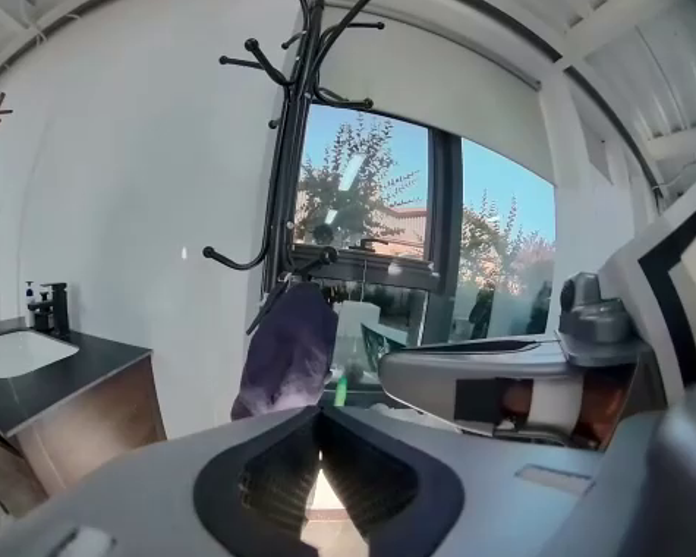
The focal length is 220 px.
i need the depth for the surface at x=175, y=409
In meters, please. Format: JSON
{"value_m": 0.505}
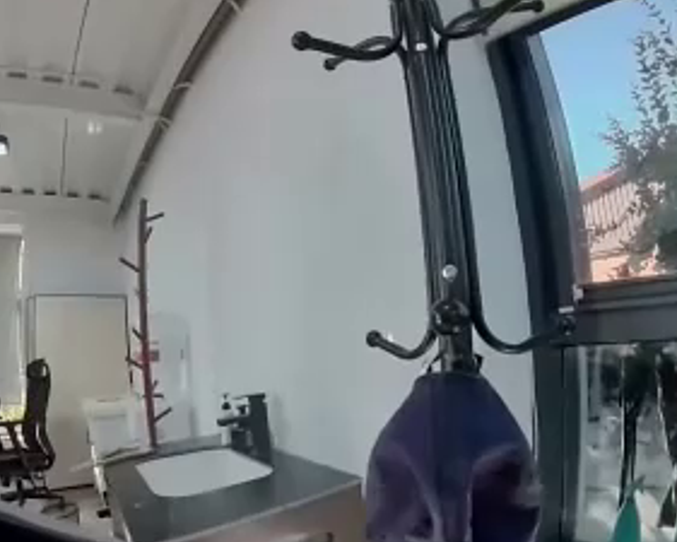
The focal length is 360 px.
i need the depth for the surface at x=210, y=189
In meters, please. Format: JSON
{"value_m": 1.572}
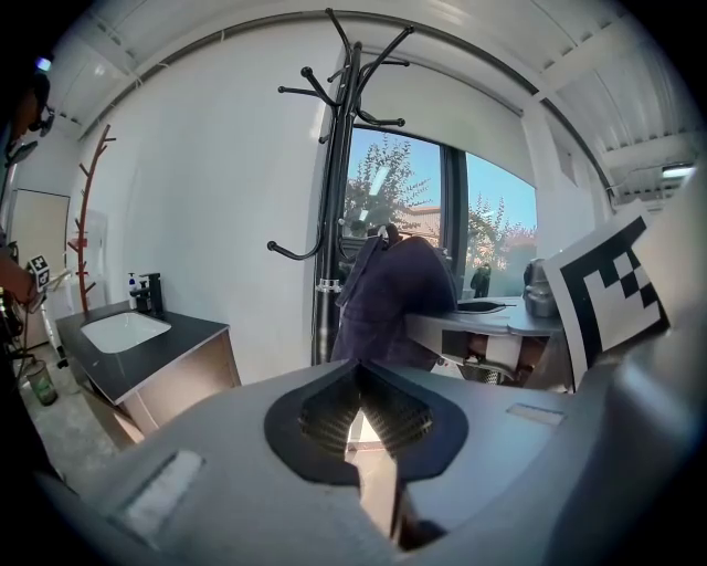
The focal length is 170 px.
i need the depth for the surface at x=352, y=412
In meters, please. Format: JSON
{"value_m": 0.095}
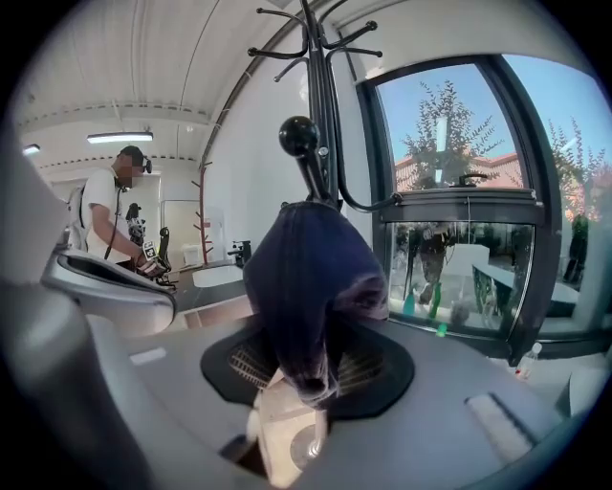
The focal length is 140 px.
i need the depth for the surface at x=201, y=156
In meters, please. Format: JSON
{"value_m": 2.511}
